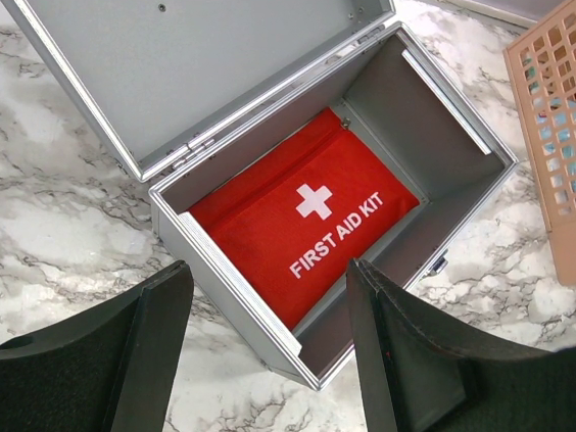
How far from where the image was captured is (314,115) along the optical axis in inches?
15.91

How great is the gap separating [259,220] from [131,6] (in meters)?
0.18

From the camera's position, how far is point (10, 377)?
0.166ft

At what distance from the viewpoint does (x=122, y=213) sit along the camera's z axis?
0.34m

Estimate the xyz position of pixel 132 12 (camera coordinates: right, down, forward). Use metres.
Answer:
(-0.098, -0.127, 0.250)

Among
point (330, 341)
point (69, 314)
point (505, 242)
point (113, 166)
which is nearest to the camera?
point (330, 341)

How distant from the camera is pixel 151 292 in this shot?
0.349 feet

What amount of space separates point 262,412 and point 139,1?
32.0 cm

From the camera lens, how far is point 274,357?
11.00 inches

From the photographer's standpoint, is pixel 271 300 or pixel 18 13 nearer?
pixel 18 13

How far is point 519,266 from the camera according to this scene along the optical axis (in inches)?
17.93

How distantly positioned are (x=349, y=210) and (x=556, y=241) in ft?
0.93

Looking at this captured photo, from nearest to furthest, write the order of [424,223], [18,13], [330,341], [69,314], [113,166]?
[18,13] < [330,341] < [69,314] < [113,166] < [424,223]

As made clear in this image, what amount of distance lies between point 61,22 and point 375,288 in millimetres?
235

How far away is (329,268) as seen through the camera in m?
0.35

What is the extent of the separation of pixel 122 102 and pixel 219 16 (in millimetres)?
93

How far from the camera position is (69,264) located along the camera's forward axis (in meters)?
0.32

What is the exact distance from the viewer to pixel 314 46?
0.33 metres

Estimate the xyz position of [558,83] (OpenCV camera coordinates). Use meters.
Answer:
(0.320, -0.157, 0.471)

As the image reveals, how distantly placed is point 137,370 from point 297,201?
0.894 feet

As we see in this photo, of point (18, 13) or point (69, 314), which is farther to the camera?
point (69, 314)

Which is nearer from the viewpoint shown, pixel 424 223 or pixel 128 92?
pixel 128 92

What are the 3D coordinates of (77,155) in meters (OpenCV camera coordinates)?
(-0.182, -0.052, 0.343)
